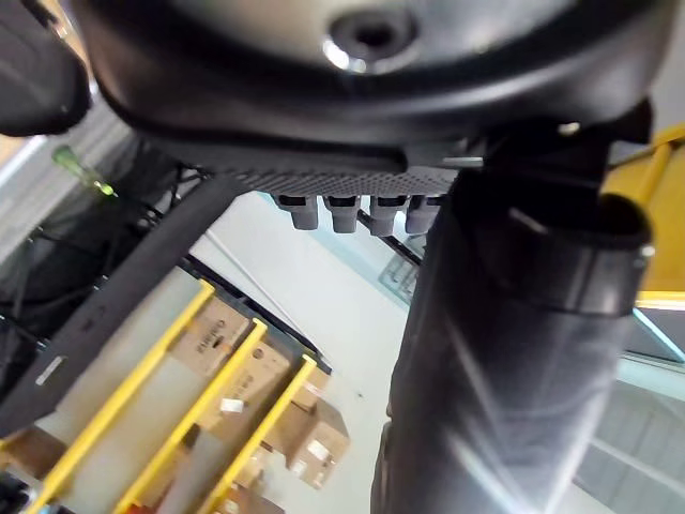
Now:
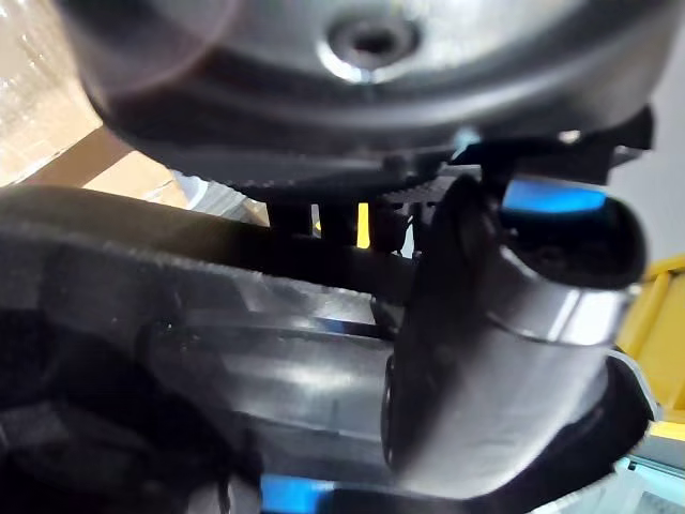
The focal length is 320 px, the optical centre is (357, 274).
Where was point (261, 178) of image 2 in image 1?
on the gripper
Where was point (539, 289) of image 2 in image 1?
moved
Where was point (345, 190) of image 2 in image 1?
on the gripper
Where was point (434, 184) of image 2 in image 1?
on the gripper
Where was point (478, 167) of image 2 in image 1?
on the gripper
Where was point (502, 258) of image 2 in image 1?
on the gripper
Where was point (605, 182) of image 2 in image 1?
on the gripper
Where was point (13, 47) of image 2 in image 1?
out of view
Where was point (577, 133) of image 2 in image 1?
on the gripper
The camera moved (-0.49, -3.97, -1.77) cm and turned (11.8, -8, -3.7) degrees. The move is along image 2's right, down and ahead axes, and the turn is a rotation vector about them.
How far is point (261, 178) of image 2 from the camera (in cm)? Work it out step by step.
Same point in image 1: it moves with the camera, so can't triangulate
Estimated depth ≈ 6.3 cm
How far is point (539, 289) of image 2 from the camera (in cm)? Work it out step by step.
Same point in image 1: it moved, so can't triangulate
Estimated depth ≈ 4.6 cm
